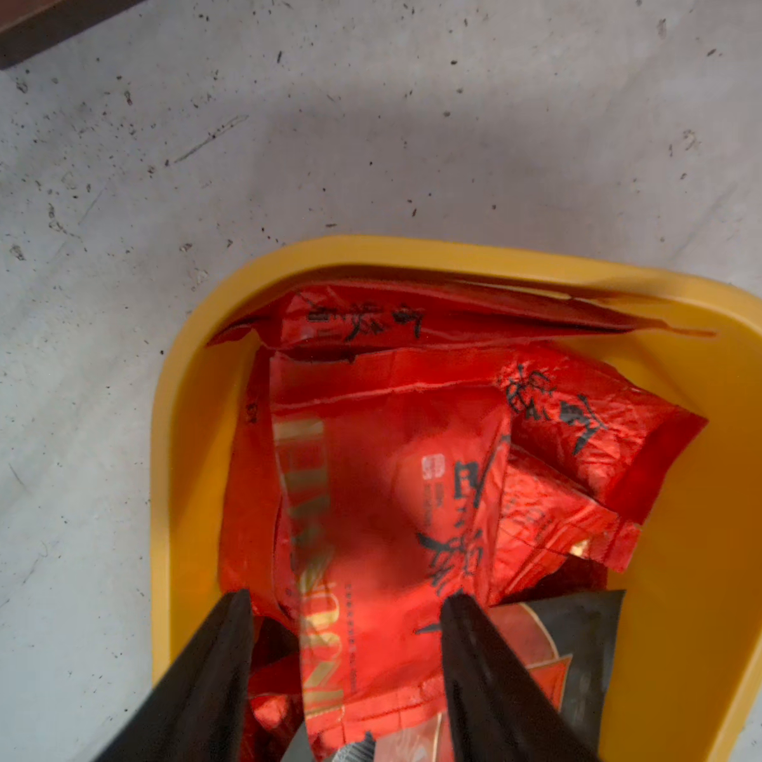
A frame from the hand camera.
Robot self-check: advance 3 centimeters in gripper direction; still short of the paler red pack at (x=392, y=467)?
no
